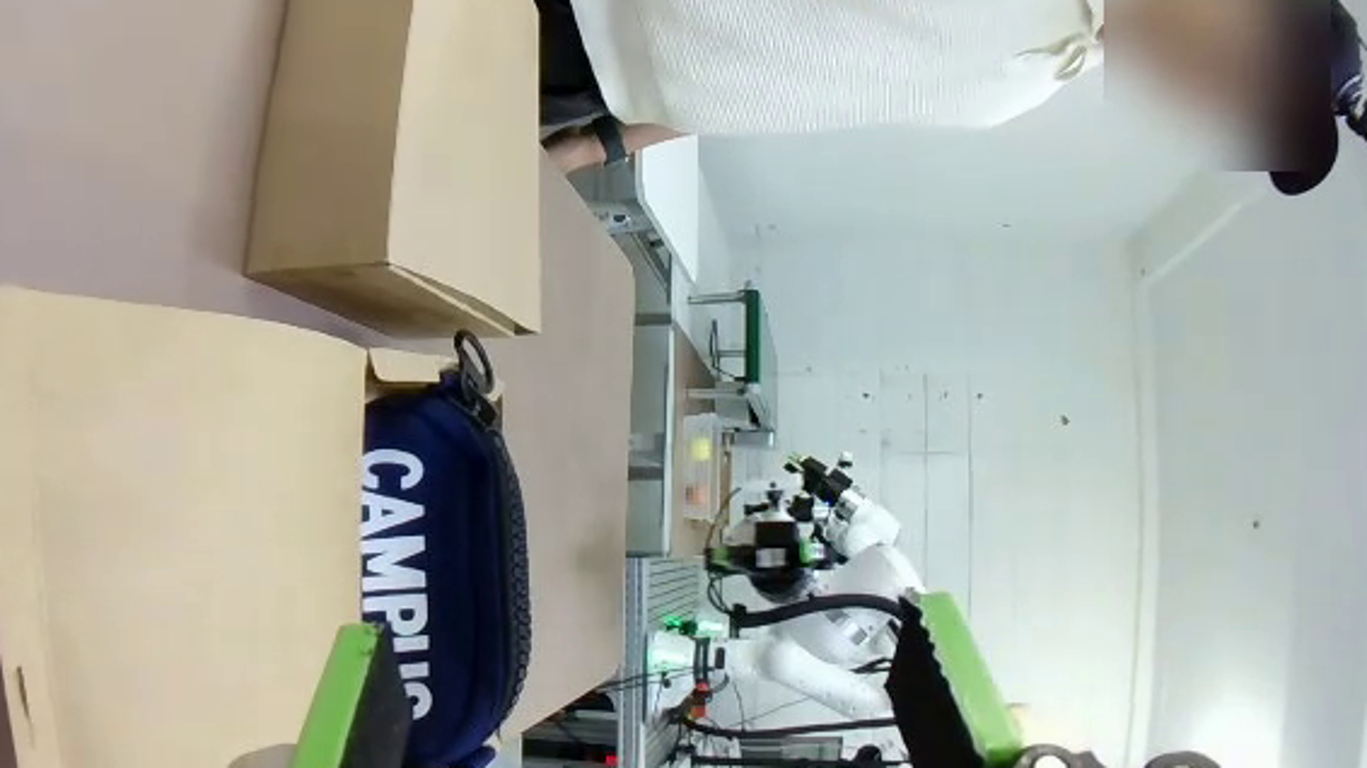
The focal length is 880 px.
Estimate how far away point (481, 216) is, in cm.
49.3
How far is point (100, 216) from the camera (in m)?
0.329
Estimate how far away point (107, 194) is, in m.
0.332
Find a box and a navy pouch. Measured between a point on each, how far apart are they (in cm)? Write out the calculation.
Box: pixel (394, 211), depth ≈ 40.1 cm
Navy pouch: pixel (443, 515), depth ≈ 47.6 cm
Gap across the image ≈ 15.3 cm
Depth gap = 47.6 − 40.1 = 7.5 cm
Straight-line distance = √(gap across the image² + depth gap²) = √(15.3² + 7.5²) = 17.0 cm
